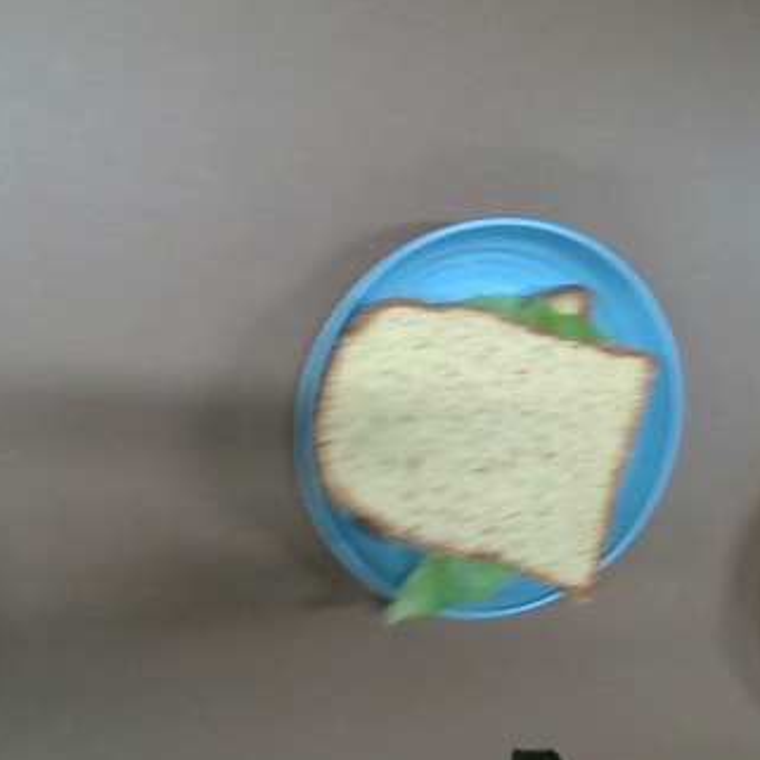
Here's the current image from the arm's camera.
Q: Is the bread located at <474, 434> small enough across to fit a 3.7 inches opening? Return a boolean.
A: false
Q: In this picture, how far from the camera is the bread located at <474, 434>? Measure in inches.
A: about 16.4 inches
